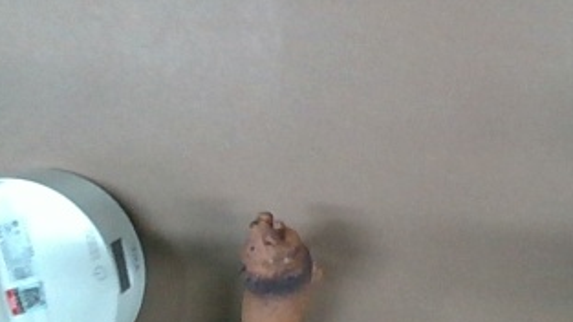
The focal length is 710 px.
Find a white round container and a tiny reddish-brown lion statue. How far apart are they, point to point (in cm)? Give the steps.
White round container: at (28, 277), depth ≈ 37.1 cm
Tiny reddish-brown lion statue: at (273, 306), depth ≈ 33.1 cm
Offset across the image ≈ 13.3 cm
Depth offset = 37.1 - 33.1 = 4.0 cm
Straight-line distance = sqrt(offset across the image^2 + depth offset^2) = sqrt(13.3^2 + 4.0^2) = 13.9 cm
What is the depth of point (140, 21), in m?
0.392
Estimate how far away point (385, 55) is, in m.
0.378
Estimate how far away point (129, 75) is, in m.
0.395
